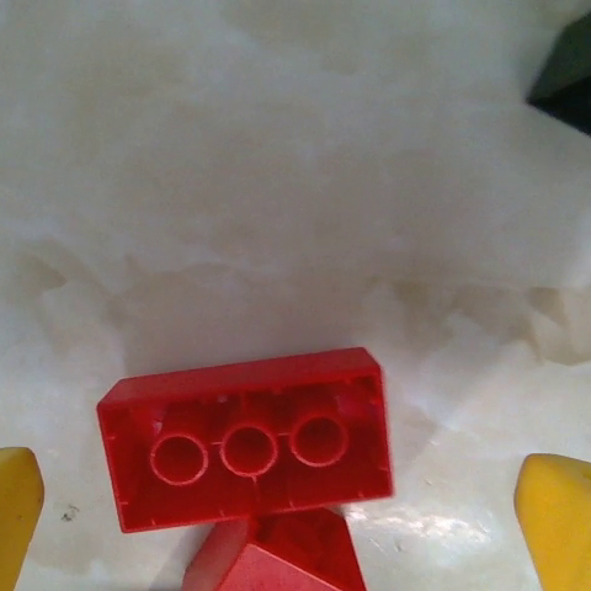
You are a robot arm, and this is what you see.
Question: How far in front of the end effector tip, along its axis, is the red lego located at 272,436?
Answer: 1.6 cm

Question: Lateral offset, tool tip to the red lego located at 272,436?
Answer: left 0.1 cm

